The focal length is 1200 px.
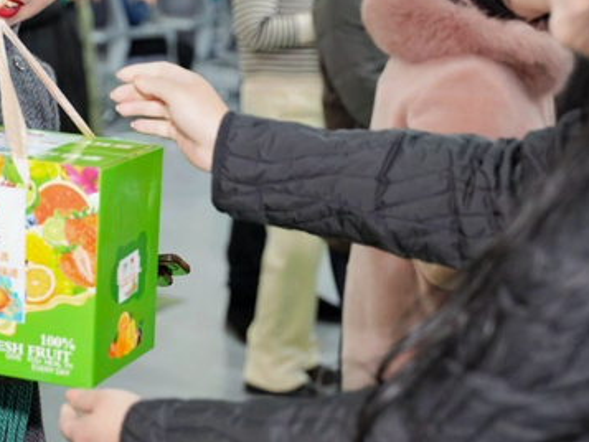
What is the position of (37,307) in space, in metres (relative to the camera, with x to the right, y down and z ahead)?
(-0.25, 0.08, 1.16)

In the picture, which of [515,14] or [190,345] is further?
[190,345]

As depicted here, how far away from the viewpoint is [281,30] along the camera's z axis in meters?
3.54

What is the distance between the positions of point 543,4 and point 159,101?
89 centimetres

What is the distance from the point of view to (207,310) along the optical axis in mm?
4280

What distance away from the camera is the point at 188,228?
520 centimetres

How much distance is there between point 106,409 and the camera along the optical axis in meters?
0.99

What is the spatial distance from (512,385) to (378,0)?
4.44ft

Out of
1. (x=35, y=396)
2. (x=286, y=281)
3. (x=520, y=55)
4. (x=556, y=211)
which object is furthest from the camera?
(x=286, y=281)

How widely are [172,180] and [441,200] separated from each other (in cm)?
478

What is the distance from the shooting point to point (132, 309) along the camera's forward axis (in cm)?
127

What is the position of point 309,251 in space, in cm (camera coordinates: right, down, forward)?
(4, 9, 354)

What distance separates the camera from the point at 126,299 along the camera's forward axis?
4.08 feet

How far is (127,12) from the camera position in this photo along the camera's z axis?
22.4ft

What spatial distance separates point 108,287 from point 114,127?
5.58m

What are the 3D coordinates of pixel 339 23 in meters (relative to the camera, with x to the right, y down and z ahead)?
(0.11, -0.50, 3.04)

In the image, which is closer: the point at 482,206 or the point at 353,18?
the point at 482,206

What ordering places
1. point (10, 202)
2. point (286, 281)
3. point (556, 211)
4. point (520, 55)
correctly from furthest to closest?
point (286, 281) > point (520, 55) > point (10, 202) > point (556, 211)

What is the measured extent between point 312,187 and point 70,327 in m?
0.28

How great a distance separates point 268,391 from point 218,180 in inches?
97.9

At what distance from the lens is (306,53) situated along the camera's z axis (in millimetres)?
3618

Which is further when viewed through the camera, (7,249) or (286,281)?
(286,281)

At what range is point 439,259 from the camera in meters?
1.22
